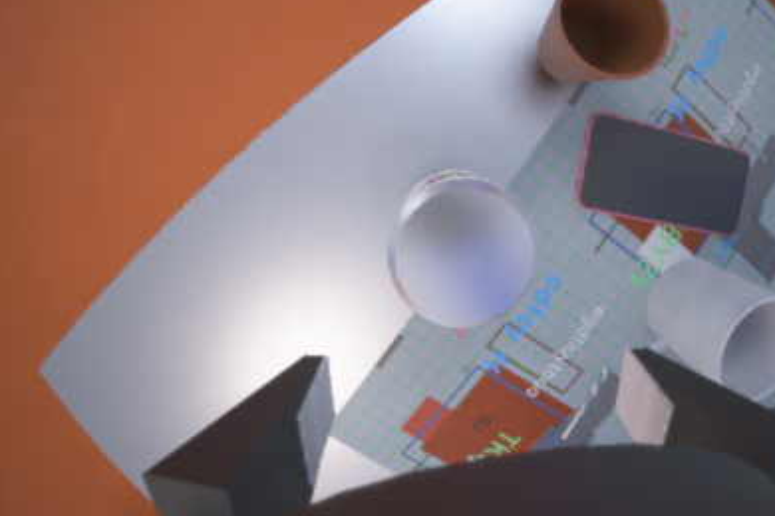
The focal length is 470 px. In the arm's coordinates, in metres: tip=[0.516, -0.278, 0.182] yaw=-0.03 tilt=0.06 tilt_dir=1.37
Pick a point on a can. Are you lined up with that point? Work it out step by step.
Can: at (462, 251)
Where the gripper would land: (455, 263)
Gap right in the image ≈ 0.003 m
Gap up in the image ≈ 0.006 m
Image right, in the arm's axes = (cos(yaw), sin(yaw)) = (cos(-0.03), sin(-0.03)) = (1.000, -0.030)
Image up, in the arm's axes = (-sin(yaw), cos(yaw)) = (0.030, 1.000)
Move = gap right × image right + gap up × image up = 0.003 × (1.000, -0.030) + 0.006 × (0.030, 1.000) = (0.003, 0.006) m
New position = tip + move = (0.516, -0.278) + (0.003, 0.006) = (0.519, -0.272) m
Length of the move = √(0.003² + 0.006²) = 0.007 m
Lined up (within 0.02 m)? 0.007 < 0.02, so yes
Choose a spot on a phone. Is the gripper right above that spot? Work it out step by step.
Phone: at (660, 175)
Where the gripper would land: (455, 263)
Gap right in the image ≈ 0.156 m
Gap up in the image ≈ 0.038 m
Image right, in the arm's axes = (cos(yaw), sin(yaw)) = (cos(-0.03), sin(-0.03)) = (1.000, -0.030)
Image up, in the arm's axes = (-sin(yaw), cos(yaw)) = (0.030, 1.000)
Move = gap right × image right + gap up × image up = 0.156 × (1.000, -0.030) + 0.038 × (0.030, 1.000) = (0.157, 0.033) m
New position = tip + move = (0.516, -0.278) + (0.157, 0.033) = (0.673, -0.245) m
Length of the move = √(0.157² + 0.033²) = 0.160 m
Lined up (within 0.02 m)? 0.160 ≥ 0.02, so no
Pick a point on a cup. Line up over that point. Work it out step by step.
Cup: at (605, 26)
Where the gripper would land: (455, 263)
Gap right in the image ≈ 0.105 m
Gap up in the image ≈ 0.139 m
Image right, in the arm's axes = (cos(yaw), sin(yaw)) = (cos(-0.03), sin(-0.03)) = (1.000, -0.030)
Image up, in the arm's axes = (-sin(yaw), cos(yaw)) = (0.030, 1.000)
Move = gap right × image right + gap up × image up = 0.105 × (1.000, -0.030) + 0.139 × (0.030, 1.000) = (0.109, 0.136) m
New position = tip + move = (0.516, -0.278) + (0.109, 0.136) = (0.625, -0.142) m
Length of the move = √(0.109² + 0.136²) = 0.174 m
Lined up to begin with (within 0.02 m)? 0.174 ≥ 0.02, so no
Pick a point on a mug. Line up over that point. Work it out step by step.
Mug: at (708, 316)
Where the gripper would land: (455, 263)
Gap right in the image ≈ 0.162 m
Gap up in the image ≈ -0.045 m
Image right, in the arm's axes = (cos(yaw), sin(yaw)) = (cos(-0.03), sin(-0.03)) = (1.000, -0.030)
Image up, in the arm's axes = (-sin(yaw), cos(yaw)) = (0.030, 1.000)
Move = gap right × image right + gap up × image up = 0.162 × (1.000, -0.030) + (-0.045) × (0.030, 1.000) = (0.161, -0.050) m
New position = tip + move = (0.516, -0.278) + (0.161, -0.050) = (0.677, -0.328) m
Length of the move = √(0.161² + (-0.050)²) = 0.169 m
Lined up to begin with (within 0.02 m)? 0.169 ≥ 0.02, so no
